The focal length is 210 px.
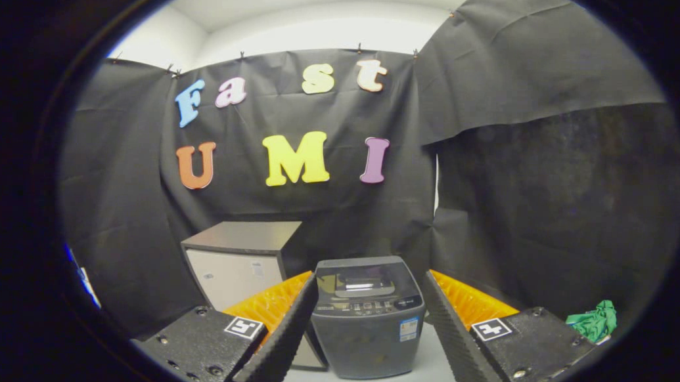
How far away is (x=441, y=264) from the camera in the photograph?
1006 millimetres

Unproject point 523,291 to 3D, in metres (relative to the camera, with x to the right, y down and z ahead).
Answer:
(0.657, 0.441, 0.468)

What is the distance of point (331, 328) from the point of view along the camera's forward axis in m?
0.563

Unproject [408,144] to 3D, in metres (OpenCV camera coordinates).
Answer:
(0.390, -0.309, 1.147)

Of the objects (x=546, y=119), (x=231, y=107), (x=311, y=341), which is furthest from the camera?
(x=231, y=107)

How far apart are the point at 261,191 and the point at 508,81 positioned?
1.271 metres

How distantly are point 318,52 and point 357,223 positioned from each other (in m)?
1.270

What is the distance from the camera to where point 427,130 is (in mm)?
1044

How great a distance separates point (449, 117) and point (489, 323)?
976 millimetres

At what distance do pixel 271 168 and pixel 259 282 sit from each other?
2.440ft

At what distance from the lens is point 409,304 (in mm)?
570

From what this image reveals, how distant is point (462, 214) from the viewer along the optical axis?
0.912 m

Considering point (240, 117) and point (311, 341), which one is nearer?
point (311, 341)

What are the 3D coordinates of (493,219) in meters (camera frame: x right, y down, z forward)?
(0.603, 0.133, 0.676)

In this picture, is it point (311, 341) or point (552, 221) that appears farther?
point (311, 341)

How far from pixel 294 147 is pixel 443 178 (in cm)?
84.6

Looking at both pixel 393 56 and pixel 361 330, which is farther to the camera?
pixel 393 56

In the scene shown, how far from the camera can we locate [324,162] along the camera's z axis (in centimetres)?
115.9

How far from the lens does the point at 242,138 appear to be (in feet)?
3.626

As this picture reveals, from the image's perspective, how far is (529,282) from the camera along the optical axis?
453 millimetres

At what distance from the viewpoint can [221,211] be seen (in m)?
1.139

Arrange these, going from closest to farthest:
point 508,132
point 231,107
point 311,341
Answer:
point 508,132 < point 311,341 < point 231,107

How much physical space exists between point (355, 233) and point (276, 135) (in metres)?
0.786
